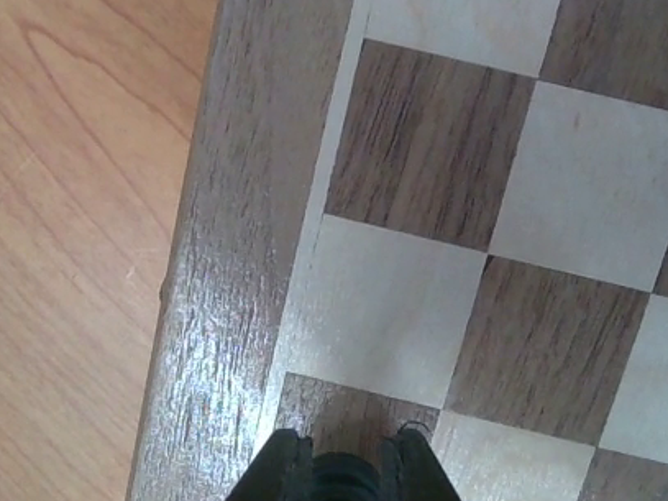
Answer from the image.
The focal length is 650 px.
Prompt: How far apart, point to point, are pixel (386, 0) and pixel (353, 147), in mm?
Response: about 25 mm

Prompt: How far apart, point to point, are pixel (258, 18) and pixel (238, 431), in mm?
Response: about 76 mm

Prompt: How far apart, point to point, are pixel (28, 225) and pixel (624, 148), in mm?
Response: about 124 mm

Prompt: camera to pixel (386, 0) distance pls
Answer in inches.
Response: about 4.1 in

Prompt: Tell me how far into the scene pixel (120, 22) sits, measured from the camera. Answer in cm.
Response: about 13.3 cm

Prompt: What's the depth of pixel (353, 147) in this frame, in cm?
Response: about 11.1 cm

